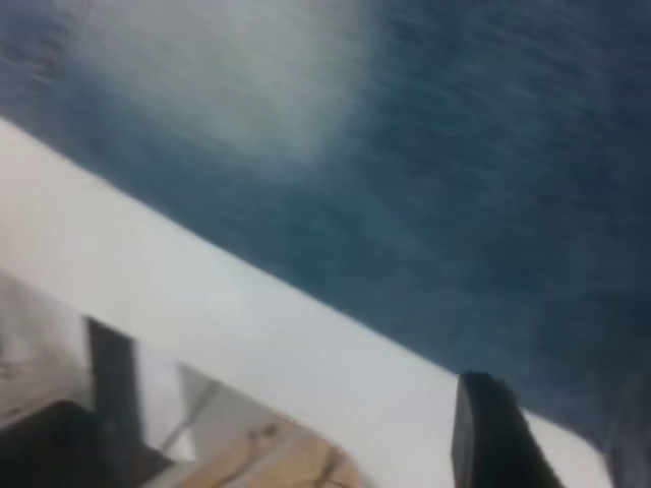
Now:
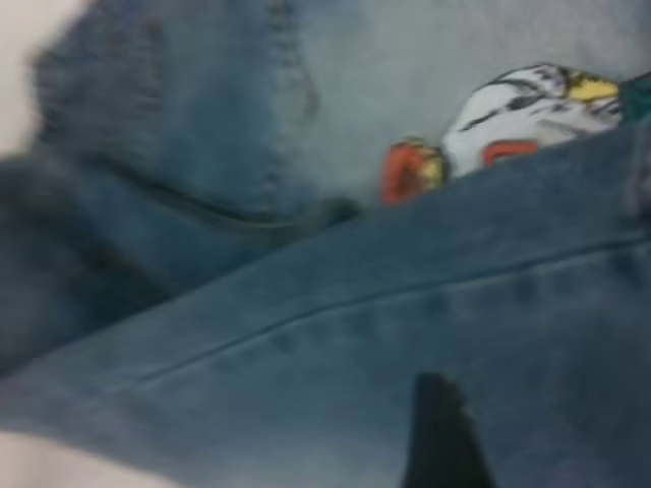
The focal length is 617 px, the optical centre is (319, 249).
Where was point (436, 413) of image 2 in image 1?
on the gripper
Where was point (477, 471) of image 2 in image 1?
on the gripper
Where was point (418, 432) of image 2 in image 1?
on the gripper
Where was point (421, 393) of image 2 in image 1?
on the gripper
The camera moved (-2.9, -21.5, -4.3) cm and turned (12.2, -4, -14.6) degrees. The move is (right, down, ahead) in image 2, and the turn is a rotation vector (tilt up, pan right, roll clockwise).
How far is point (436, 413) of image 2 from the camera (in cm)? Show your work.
In image 1: it moves with the camera, so can't triangulate
Estimated depth: about 10.5 cm
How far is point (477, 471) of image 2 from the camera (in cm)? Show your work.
In image 1: it moves with the camera, so can't triangulate
Estimated depth: about 8.8 cm
